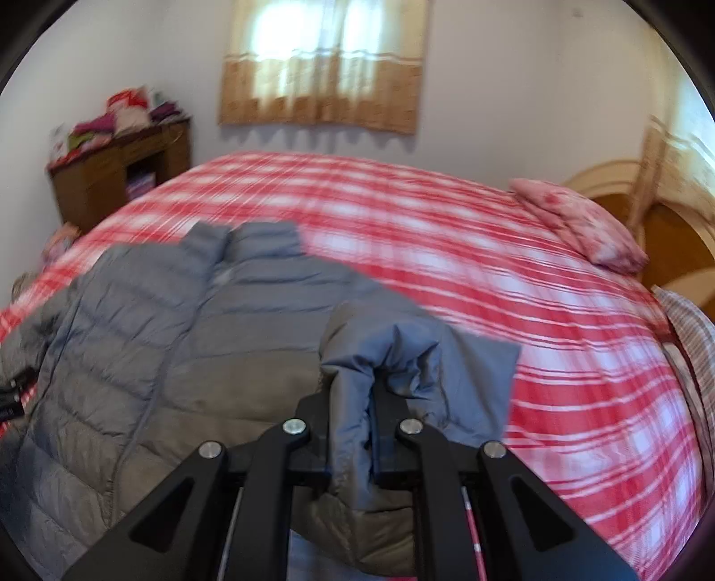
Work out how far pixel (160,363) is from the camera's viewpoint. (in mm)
214 mm
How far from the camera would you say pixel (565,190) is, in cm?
69.2 cm
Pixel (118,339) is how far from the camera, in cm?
22.2 cm
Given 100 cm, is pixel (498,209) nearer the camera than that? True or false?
true
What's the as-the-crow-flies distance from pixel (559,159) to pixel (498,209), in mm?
1533 mm
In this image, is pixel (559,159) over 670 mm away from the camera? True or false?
true
